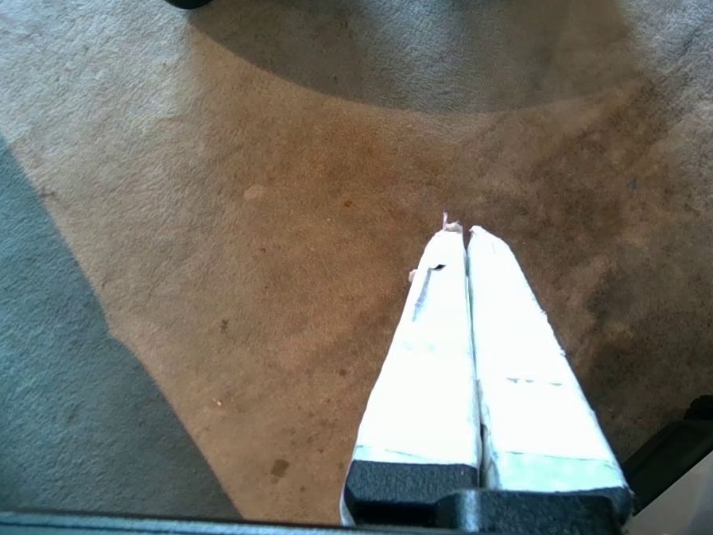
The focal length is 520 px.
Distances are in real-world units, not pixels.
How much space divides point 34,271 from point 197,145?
26.8 cm

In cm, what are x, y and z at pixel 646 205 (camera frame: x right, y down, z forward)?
(37.1, -8.0, 62.2)

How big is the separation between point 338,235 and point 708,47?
550mm

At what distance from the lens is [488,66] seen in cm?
66.9

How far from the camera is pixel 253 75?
0.710m

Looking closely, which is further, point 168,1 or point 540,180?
point 168,1

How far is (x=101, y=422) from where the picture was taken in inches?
27.09

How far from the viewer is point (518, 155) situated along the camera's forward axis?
651 mm

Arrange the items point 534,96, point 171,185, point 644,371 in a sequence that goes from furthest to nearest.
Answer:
1. point 171,185
2. point 534,96
3. point 644,371

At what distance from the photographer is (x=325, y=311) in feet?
2.177

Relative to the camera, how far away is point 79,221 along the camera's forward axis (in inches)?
28.38

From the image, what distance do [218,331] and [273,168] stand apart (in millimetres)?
223

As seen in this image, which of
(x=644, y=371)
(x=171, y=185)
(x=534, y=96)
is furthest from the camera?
(x=171, y=185)

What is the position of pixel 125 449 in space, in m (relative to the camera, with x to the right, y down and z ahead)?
(-0.289, 0.230, 0.680)

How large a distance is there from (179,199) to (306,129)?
0.623 feet

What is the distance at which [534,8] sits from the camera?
26.31 inches

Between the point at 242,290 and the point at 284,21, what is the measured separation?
36.8cm

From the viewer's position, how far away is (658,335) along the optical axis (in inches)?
23.77

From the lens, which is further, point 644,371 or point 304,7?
point 304,7

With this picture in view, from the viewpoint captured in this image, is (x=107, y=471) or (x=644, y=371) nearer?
(x=644, y=371)

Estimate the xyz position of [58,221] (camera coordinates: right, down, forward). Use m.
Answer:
(-0.391, -0.061, 0.725)

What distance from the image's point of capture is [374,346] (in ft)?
2.134

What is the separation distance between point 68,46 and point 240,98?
0.820 feet
